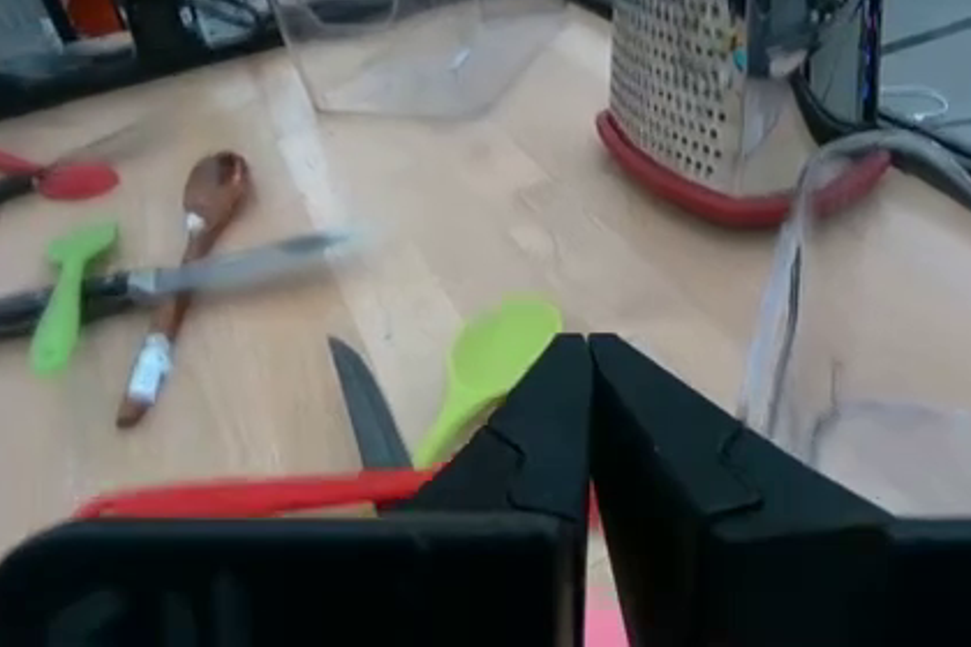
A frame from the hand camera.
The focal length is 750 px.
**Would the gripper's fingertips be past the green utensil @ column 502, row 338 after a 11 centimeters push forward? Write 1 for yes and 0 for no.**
0

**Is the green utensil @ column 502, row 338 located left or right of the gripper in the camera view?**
Left

